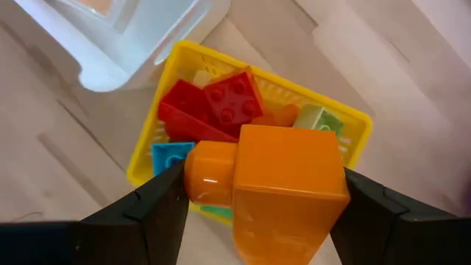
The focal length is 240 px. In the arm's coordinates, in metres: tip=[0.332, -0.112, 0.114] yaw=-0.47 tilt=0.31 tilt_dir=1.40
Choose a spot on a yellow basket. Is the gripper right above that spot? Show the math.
Yellow basket: at (193, 58)
Going straight down, the gripper lands at: (257, 171)
Error right in the picture ≈ -0.046 m
Error up in the picture ≈ 0.067 m
Picture right, in the arm's axes = (cos(yaw), sin(yaw)) = (cos(-0.47), sin(-0.47)) = (0.892, -0.453)
Picture up, in the arm's axes = (-sin(yaw), cos(yaw)) = (0.453, 0.892)
Move = error right × picture right + error up × picture up = -0.046 × (0.892, -0.453) + 0.067 × (0.453, 0.892) = (-0.011, 0.081) m
Target = tip + move = (0.332, -0.112) + (-0.011, 0.081) = (0.321, -0.031) m
Distance to move = √((-0.011)² + 0.081²) = 0.082 m
Lined up (within 0.02 m)? 0.082 ≥ 0.02, so no
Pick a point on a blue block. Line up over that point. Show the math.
Blue block: at (169, 153)
Going straight down, the gripper lands at: (257, 171)
Error right in the picture ≈ -0.063 m
Error up in the picture ≈ -0.002 m
Picture right, in the arm's axes = (cos(yaw), sin(yaw)) = (cos(-0.47), sin(-0.47)) = (0.892, -0.453)
Picture up, in the arm's axes = (-sin(yaw), cos(yaw)) = (0.453, 0.892)
Move = error right × picture right + error up × picture up = -0.063 × (0.892, -0.453) + (-0.002) × (0.453, 0.892) = (-0.057, 0.027) m
Target = tip + move = (0.332, -0.112) + (-0.057, 0.027) = (0.275, -0.085) m
Distance to move = √((-0.057)² + 0.027²) = 0.063 m
Lined up to begin with (within 0.02 m)? 0.063 ≥ 0.02, so no
